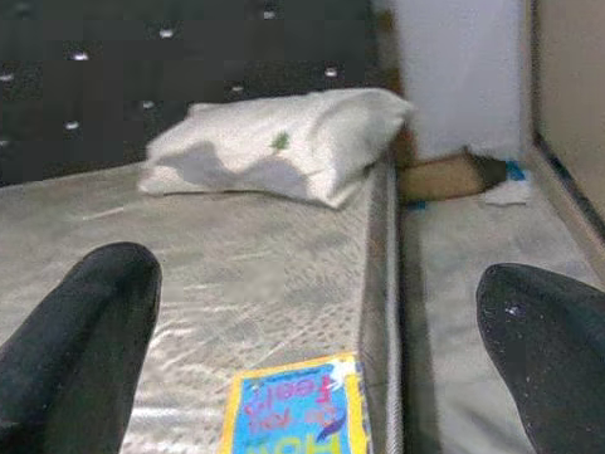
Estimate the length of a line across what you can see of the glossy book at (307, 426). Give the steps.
Real size ≈ 15.8 cm
Edges: (222, 438), (369, 419)
Apparent size = √((369 − 222)² + (438 − 419)²) = 148 px
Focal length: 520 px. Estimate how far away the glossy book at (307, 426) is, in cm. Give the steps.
Depth = focal length × real size ÷ apparent size = 520 × 15.8 ÷ 148 = 55.5 cm
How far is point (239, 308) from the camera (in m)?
0.76
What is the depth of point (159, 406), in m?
0.62
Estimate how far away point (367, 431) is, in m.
0.51
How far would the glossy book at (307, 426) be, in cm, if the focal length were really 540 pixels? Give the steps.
Depth = focal length × real size ÷ apparent size = 540 × 15.8 ÷ 148 = 57.6 cm
